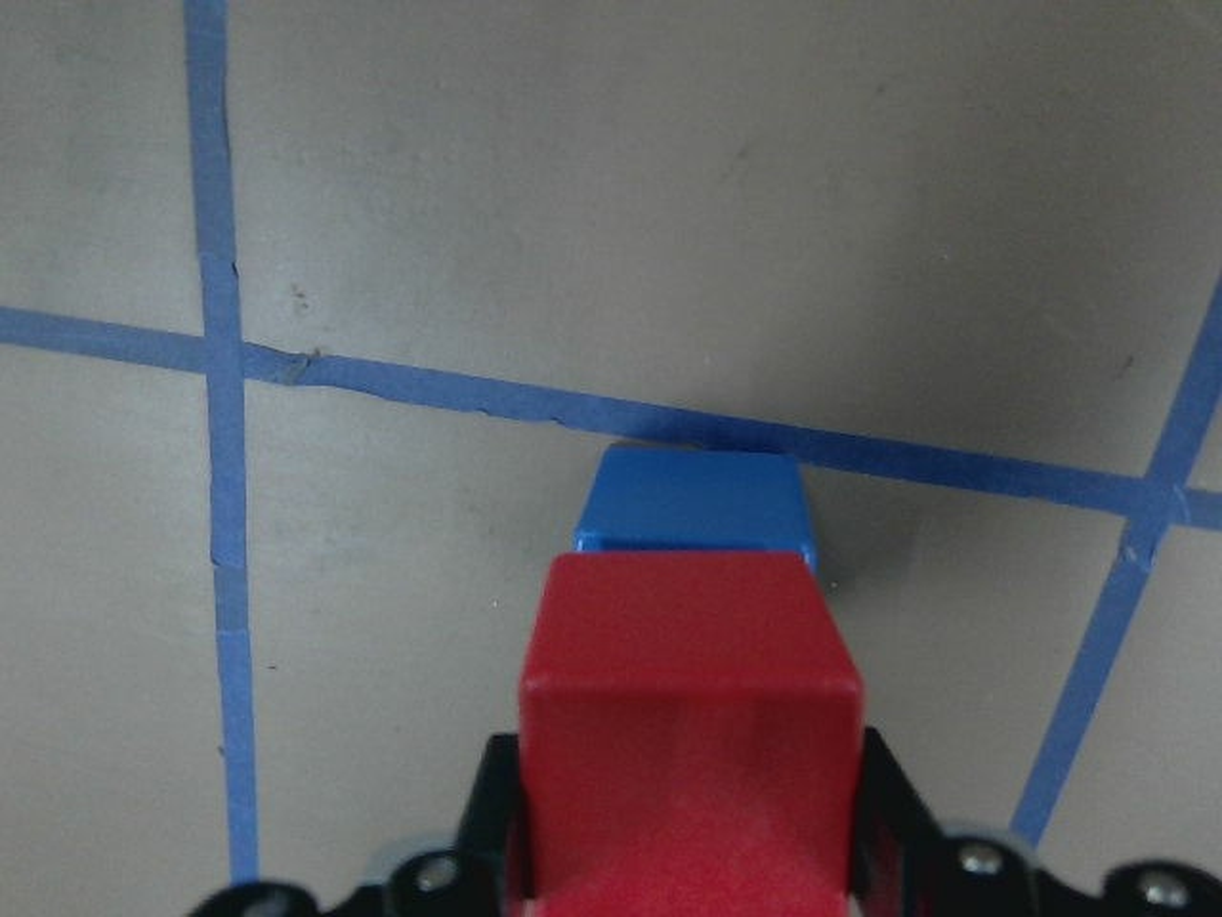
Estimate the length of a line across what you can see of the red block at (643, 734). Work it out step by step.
Real span ≈ 5.0 cm
Edge pixels: (522, 734), (860, 734)
Span in pixels = 860 - 522 = 338 px
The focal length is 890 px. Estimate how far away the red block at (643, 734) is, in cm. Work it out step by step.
Depth = focal length * real span / span in pixels = 890 * 5.0 / 338 = 13.2 cm
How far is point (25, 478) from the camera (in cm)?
24.9
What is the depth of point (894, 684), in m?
0.243
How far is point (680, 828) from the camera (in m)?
0.135
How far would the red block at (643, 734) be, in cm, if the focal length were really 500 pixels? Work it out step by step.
Depth = focal length * real span / span in pixels = 500 * 5.0 / 338 = 7.4 cm
